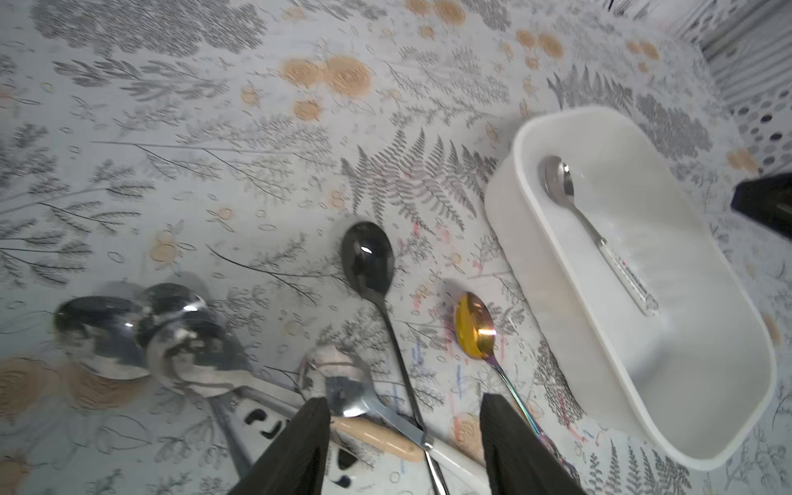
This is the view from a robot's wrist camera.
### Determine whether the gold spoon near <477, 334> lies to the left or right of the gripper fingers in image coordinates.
Right

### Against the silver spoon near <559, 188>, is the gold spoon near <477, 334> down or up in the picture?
Down

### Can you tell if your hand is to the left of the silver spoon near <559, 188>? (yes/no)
Yes

